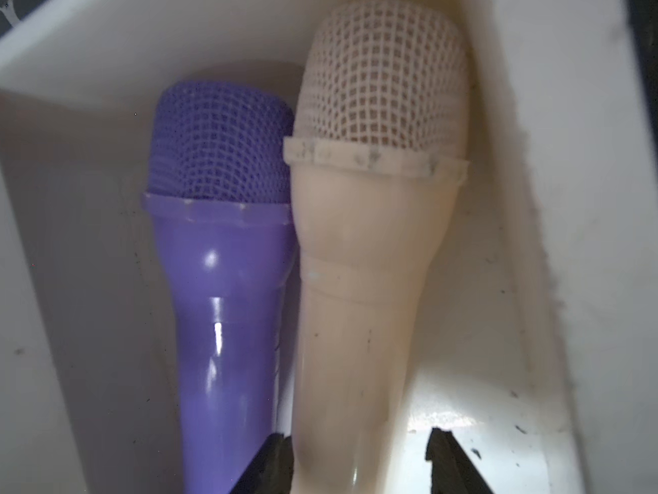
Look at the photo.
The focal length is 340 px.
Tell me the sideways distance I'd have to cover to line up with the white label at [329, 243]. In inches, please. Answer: white label not visible
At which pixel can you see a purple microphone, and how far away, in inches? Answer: [221, 264], 3.8in
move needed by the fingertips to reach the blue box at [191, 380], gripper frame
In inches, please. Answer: blue box not found
